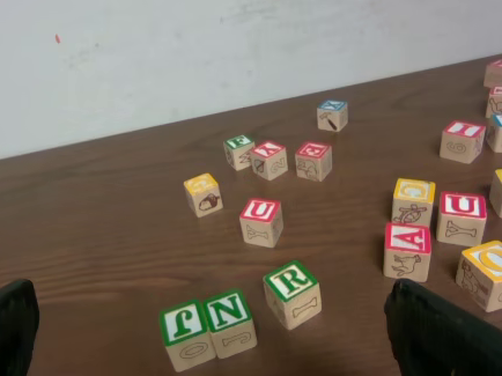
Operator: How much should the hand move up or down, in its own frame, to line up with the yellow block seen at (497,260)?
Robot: down by 0.092 meters
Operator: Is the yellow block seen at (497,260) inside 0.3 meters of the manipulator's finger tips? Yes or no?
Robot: yes
